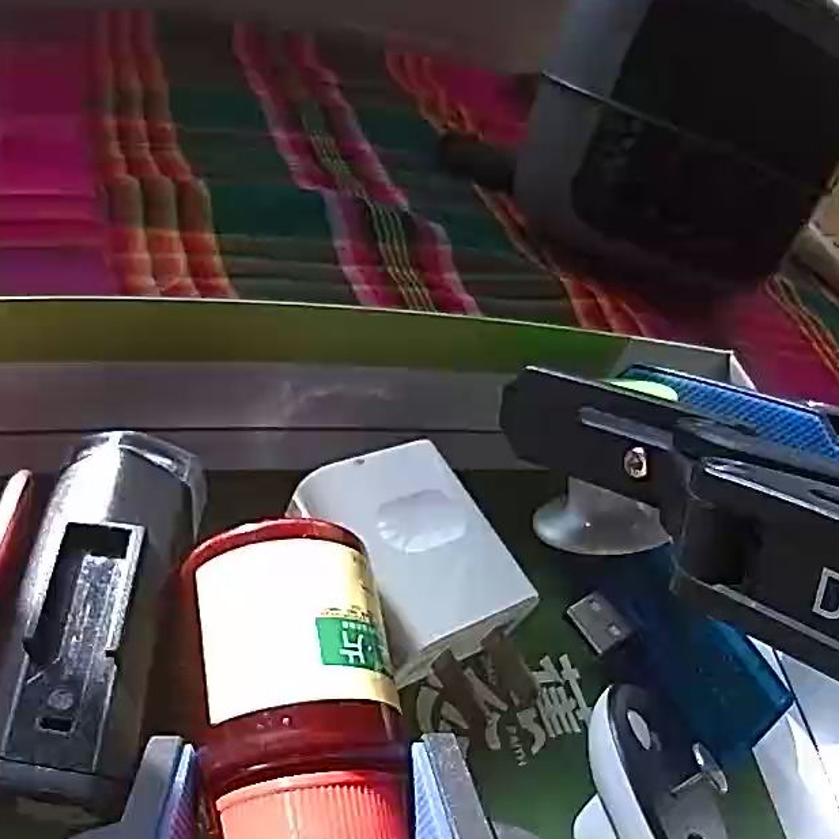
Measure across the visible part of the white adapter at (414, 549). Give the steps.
True size ≈ 4.1 cm
Edge pixels: (357, 457), (477, 650)
Size in the image = √((477 - 357)² + (650 - 457)²) = 227 px
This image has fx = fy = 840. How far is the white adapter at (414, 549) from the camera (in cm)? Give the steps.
Depth = focal length × true size / size in the image = 840 × 4.1 / 227 = 15.2 cm
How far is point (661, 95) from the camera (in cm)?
22.2
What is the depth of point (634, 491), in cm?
13.5
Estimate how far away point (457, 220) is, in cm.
27.1
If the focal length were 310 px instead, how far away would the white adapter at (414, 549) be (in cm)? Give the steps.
Depth = focal length × true size / size in the image = 310 × 4.1 / 227 = 5.6 cm
